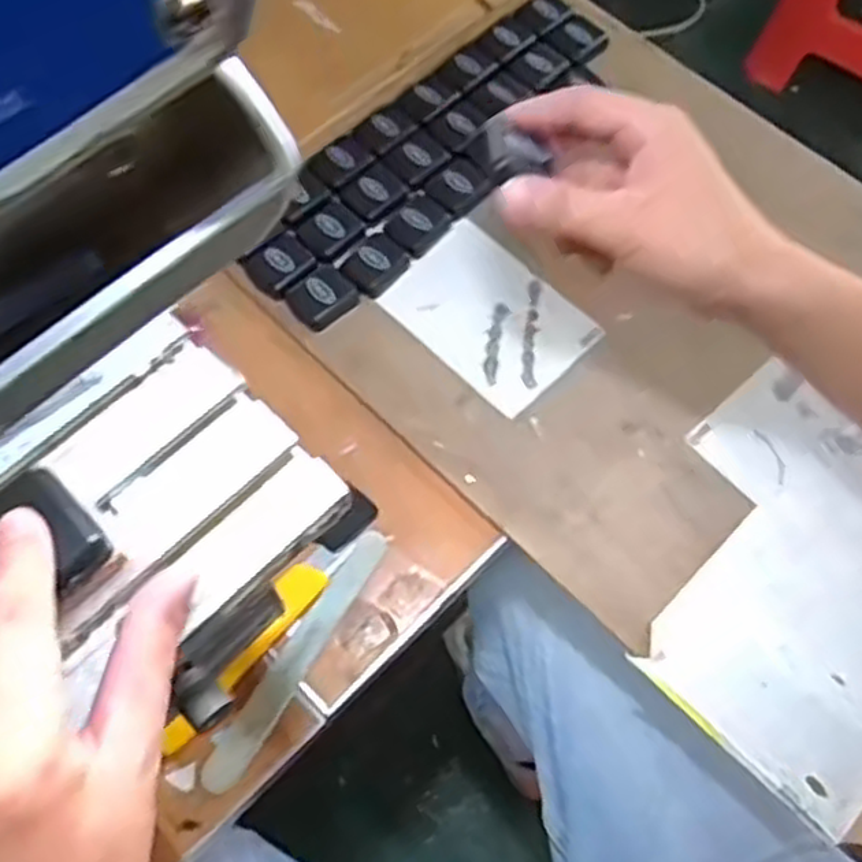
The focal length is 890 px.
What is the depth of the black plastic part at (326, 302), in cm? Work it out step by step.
Edge pixels: (295, 317), (346, 279)
Actual size ≈ 4.5 cm
Size in pixels = sqrt((346 - 295)^2 + (317 - 279)^2) = 64 px
Distance = focal length * actual size / size in pixels = 890 * 4.5 / 64 = 62.6 cm
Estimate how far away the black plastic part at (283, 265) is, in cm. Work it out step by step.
Edge pixels: (254, 285), (302, 244)
Actual size ≈ 4.6 cm
Size in pixels = sqrt((302 - 254)^2 + (285 - 244)^2) = 63 px
Distance = focal length * actual size / size in pixels = 890 * 4.6 / 63 = 65.0 cm
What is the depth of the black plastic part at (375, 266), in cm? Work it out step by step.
Edge pixels: (354, 285), (396, 244)
Actual size ≈ 4.3 cm
Size in pixels = sqrt((396 - 354)^2 + (285 - 244)^2) = 59 px
Distance = focal length * actual size / size in pixels = 890 * 4.3 / 59 = 64.9 cm
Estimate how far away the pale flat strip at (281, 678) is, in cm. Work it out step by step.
Edge pixels: (378, 532), (206, 790)
Actual size ≈ 18.8 cm
Size in pixels = sqrt((378 - 206)^2 + (790 - 532)^2) = 310 px
Distance = focal length * actual size / size in pixels = 890 * 18.8 / 310 = 54.0 cm
